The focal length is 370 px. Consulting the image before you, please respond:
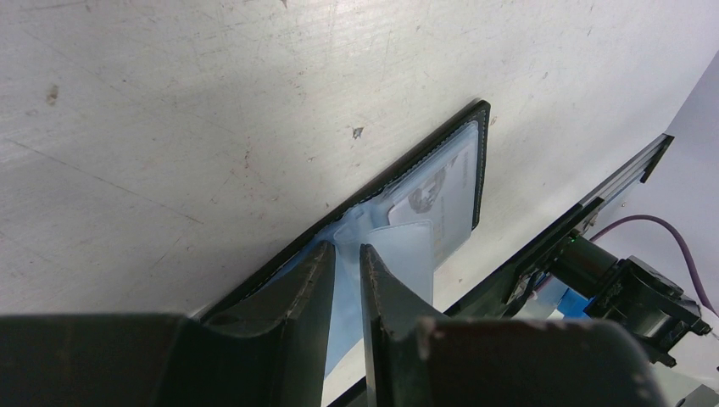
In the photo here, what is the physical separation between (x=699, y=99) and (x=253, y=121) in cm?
69.1

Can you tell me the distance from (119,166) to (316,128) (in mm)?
57

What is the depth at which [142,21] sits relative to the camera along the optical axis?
75 mm

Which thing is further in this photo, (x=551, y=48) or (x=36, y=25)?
(x=551, y=48)

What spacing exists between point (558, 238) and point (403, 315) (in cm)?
42.5

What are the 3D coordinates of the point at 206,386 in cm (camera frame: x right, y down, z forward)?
(-1.7, 1.9, 4.0)

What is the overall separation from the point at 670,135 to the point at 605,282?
34.0 cm

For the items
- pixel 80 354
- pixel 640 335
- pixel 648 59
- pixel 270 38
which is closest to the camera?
pixel 80 354

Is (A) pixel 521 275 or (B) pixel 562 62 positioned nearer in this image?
(B) pixel 562 62

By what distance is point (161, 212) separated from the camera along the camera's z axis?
0.101m

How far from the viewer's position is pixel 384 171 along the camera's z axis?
6.15 inches

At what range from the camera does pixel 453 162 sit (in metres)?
0.165

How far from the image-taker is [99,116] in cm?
7.9

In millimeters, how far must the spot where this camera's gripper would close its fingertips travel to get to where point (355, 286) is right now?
29

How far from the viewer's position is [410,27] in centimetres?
12.1

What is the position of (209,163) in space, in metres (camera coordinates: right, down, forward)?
(-0.041, -0.013, 0.102)

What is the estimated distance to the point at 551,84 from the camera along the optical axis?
0.692 feet

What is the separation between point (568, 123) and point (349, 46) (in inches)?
8.66

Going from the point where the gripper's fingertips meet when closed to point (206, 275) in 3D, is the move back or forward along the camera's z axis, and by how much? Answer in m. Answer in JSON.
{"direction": "back", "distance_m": 0.025}

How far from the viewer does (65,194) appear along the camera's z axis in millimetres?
83

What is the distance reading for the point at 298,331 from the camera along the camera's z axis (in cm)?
7.5

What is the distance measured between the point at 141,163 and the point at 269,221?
48 millimetres

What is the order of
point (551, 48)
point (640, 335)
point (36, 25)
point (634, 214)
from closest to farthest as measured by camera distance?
1. point (36, 25)
2. point (551, 48)
3. point (640, 335)
4. point (634, 214)

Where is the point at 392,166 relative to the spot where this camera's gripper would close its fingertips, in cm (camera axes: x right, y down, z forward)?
(2.0, -3.5, 0.9)

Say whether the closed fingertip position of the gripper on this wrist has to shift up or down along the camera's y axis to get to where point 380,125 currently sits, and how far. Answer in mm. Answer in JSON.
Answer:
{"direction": "up", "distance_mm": 48}

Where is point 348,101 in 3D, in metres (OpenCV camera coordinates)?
(-0.003, -0.035, 0.122)

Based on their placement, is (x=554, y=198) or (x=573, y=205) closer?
(x=554, y=198)
